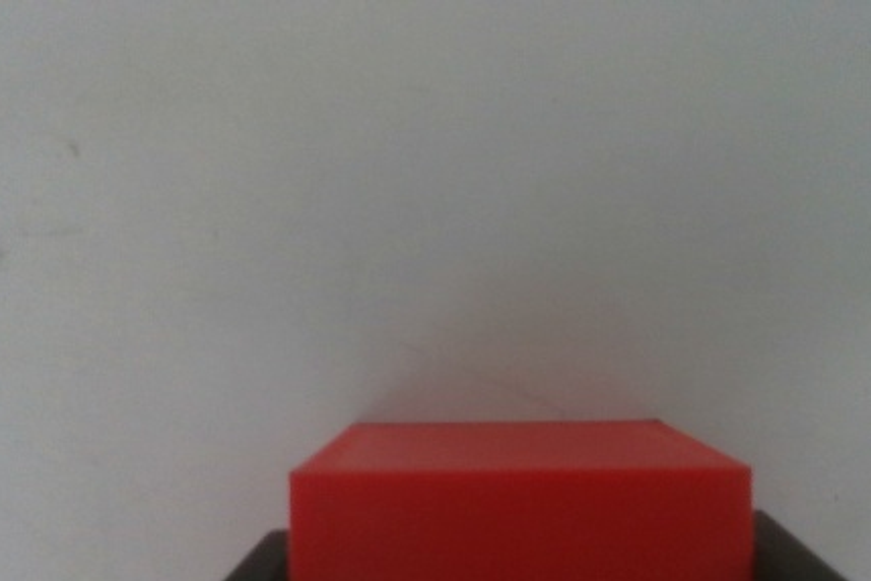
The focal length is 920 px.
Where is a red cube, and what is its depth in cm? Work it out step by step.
Position in the image: (522, 551)
Edge pixels: (291, 575), (750, 575)
Span in the image = 750 - 291 = 459 px
Real span ≈ 5.2 cm
Depth = focal length × real span / span in the image = 920 × 5.2 / 459 = 10.4 cm
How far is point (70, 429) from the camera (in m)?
0.148
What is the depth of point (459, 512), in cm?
10.1
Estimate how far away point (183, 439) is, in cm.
14.8
